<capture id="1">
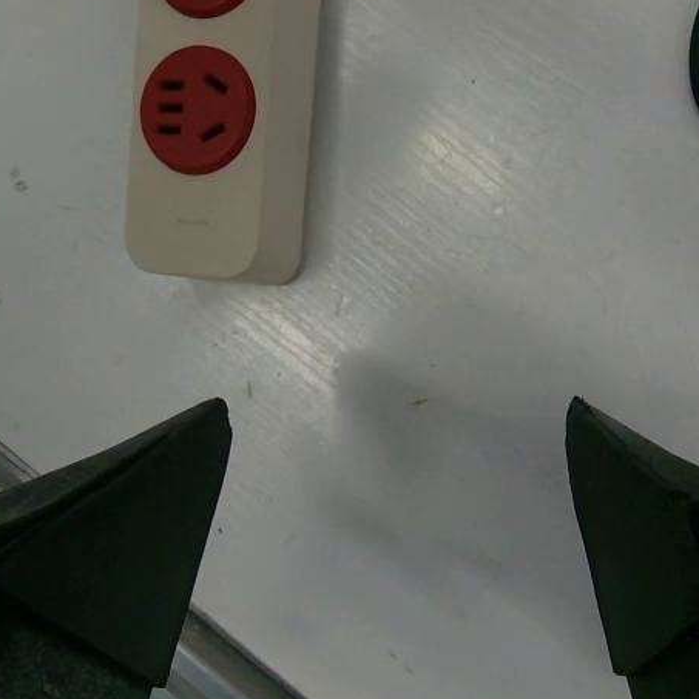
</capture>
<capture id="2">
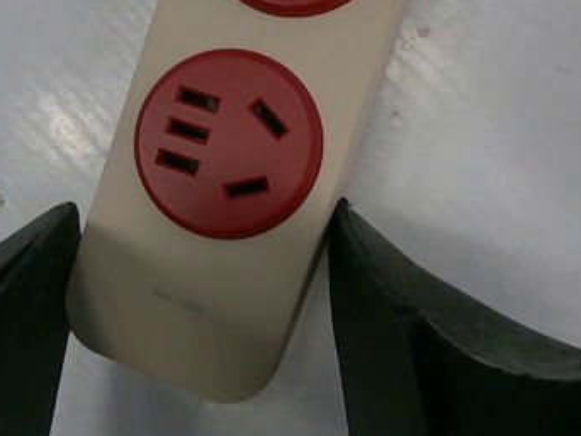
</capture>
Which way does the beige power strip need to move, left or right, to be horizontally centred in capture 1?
right
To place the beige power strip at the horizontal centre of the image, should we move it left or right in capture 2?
right
